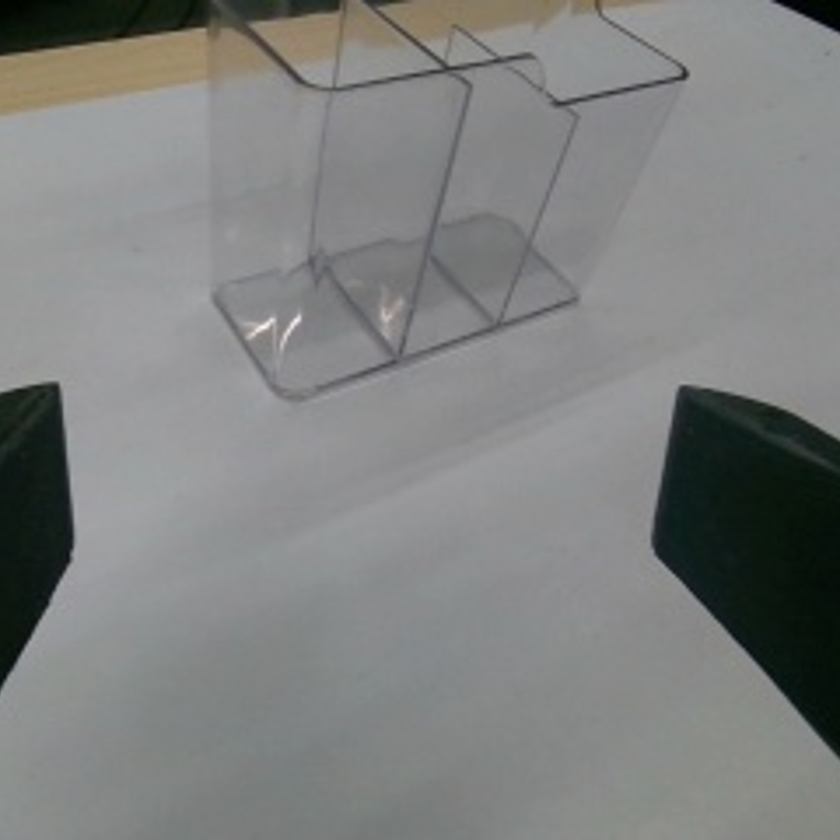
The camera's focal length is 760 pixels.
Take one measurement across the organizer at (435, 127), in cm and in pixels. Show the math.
Real span ≈ 13.1 cm
Opposite edges: (215, 199), (624, 199)
Span in pixels = 624 − 215 = 409 px
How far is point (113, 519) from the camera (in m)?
0.205
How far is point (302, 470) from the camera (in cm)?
22.2
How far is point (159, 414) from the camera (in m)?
0.230
